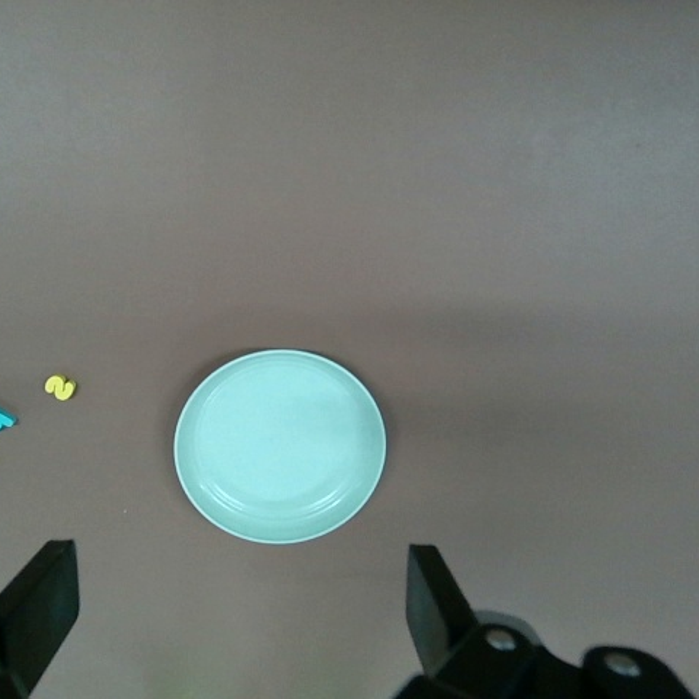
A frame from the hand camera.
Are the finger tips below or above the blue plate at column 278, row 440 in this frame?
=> Below
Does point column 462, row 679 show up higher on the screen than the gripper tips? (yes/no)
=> No
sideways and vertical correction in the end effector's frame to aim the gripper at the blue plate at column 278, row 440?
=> Right by 0.9 centimetres / down by 7.0 centimetres
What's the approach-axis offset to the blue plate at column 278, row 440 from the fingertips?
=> Around 37.7 centimetres
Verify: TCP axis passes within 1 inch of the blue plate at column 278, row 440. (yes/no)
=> No
